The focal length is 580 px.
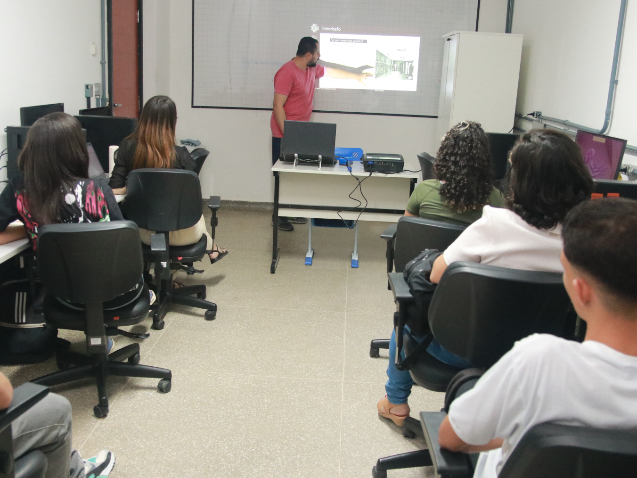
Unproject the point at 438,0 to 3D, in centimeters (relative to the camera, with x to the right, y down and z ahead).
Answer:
(109, -217, 526)

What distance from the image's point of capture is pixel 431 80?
213 inches

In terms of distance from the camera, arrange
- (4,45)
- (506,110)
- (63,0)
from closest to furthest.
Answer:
1. (4,45)
2. (63,0)
3. (506,110)

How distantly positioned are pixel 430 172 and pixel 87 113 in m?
2.21

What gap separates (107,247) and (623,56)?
295 centimetres

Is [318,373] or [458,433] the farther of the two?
[318,373]

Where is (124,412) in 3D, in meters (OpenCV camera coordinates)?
(-0.77, 0.69, 2.28)

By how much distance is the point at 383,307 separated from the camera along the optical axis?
345 centimetres

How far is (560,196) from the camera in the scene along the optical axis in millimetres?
1533

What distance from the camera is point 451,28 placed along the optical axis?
17.4ft

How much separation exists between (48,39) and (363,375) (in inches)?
111

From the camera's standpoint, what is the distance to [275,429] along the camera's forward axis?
7.23 feet

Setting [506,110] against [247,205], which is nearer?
[506,110]

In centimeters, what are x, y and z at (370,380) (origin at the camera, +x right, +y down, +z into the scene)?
(24, 64, 262)

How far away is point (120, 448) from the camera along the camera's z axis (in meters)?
2.05

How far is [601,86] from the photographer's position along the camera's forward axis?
3.50 m

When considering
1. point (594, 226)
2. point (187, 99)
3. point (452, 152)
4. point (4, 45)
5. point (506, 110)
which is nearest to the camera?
point (594, 226)

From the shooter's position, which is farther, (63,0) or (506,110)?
(506,110)

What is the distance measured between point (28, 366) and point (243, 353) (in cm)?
97

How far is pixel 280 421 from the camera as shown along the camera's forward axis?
226cm

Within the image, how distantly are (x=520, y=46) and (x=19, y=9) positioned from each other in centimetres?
357

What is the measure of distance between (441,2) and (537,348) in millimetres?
4993

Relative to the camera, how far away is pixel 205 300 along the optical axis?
3.22 m
